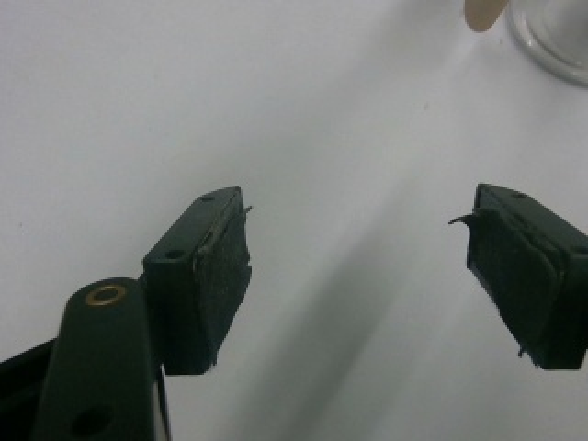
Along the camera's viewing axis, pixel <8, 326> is 14 cm out.
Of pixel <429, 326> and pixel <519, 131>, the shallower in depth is pixel <429, 326>.
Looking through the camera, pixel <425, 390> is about 13 cm away.
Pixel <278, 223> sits 15 cm from the camera.
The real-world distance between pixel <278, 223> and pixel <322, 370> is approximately 5 cm.
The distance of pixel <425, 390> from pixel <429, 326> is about 2 cm.
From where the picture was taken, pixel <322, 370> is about 13 cm away.
